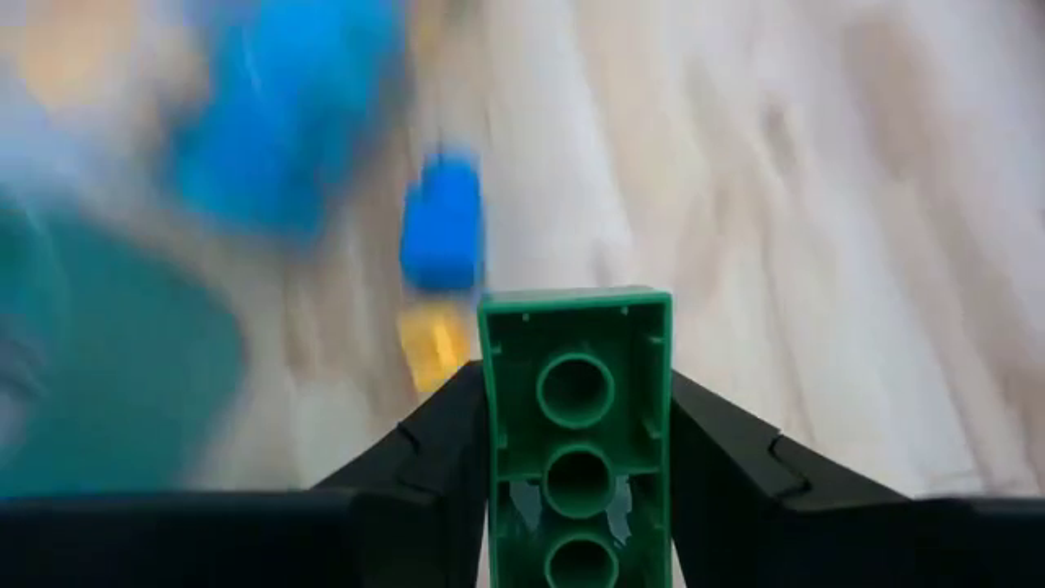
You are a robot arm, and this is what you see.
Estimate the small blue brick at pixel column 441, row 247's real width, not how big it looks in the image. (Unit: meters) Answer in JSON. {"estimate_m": 0.034}
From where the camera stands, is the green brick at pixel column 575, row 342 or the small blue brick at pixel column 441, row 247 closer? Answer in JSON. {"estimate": "green brick"}
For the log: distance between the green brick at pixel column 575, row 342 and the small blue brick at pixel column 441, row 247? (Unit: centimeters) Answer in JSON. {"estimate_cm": 14.7}
